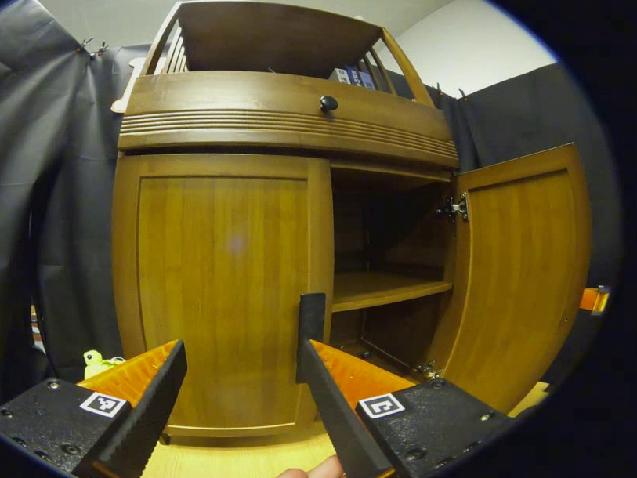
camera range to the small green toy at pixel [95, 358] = 27.3 centimetres
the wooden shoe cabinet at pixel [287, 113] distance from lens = 28.8 centimetres
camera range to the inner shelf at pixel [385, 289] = 39.4 centimetres
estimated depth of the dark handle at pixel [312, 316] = 26.3 centimetres
